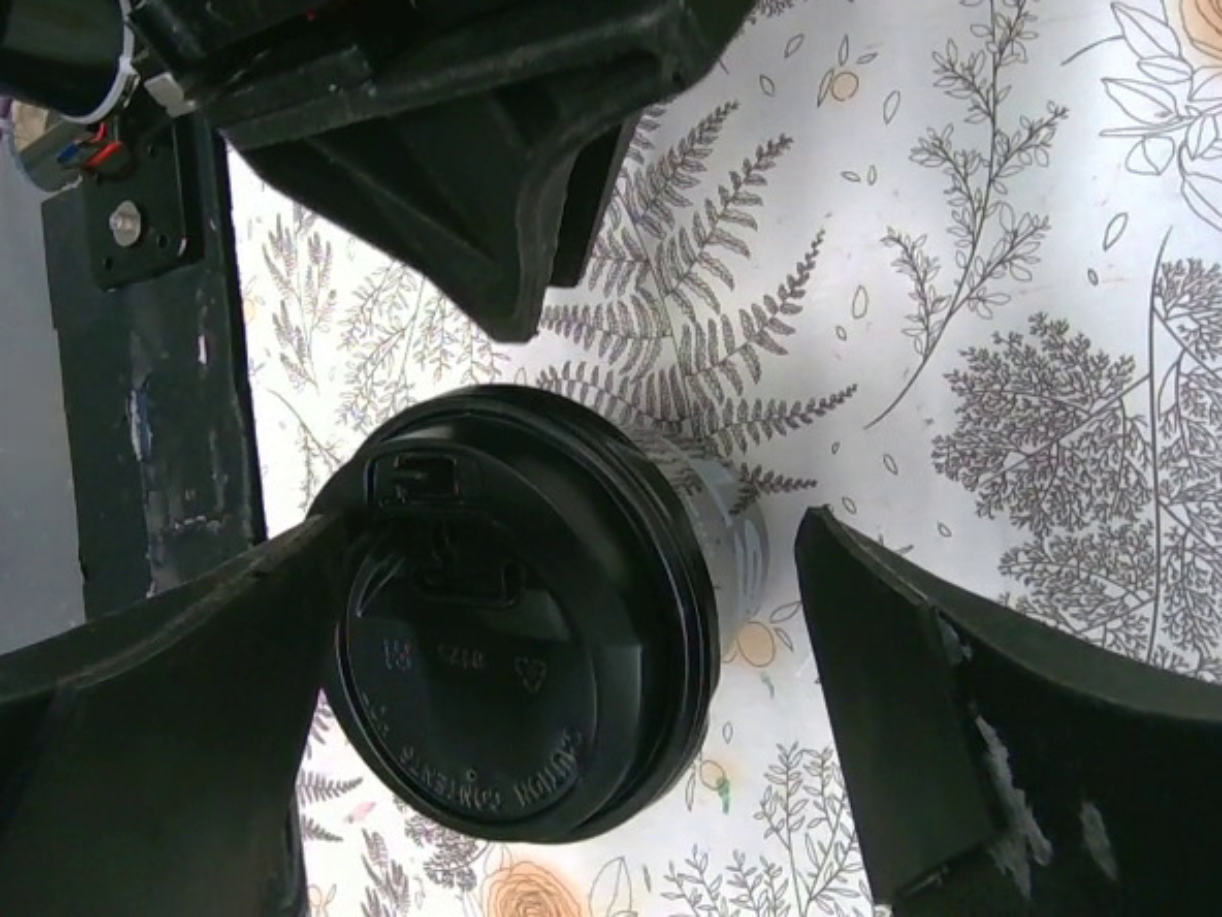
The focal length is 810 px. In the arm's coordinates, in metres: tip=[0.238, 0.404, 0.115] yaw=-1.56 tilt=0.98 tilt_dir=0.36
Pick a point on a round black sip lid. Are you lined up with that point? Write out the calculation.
Round black sip lid: pixel (525, 670)
Going straight down, the gripper lands at: (571, 534)
Error right in the image ≈ -0.004 m
Error up in the image ≈ -0.023 m
Image right, in the arm's axes = (cos(yaw), sin(yaw)) = (cos(-1.56), sin(-1.56)) = (0.011, -1.000)
Image up, in the arm's axes = (-sin(yaw), cos(yaw)) = (1.000, 0.011)
Move = error right × image right + error up × image up = -0.004 × (0.011, -1.000) + (-0.023) × (1.000, 0.011) = (-0.023, 0.004) m
Goal = tip + move = (0.238, 0.404) + (-0.023, 0.004) = (0.215, 0.408) m
Length of the move = √((-0.023)² + 0.004²) = 0.023 m
Lined up (within 0.02 m)? 0.023 ≥ 0.02, so no
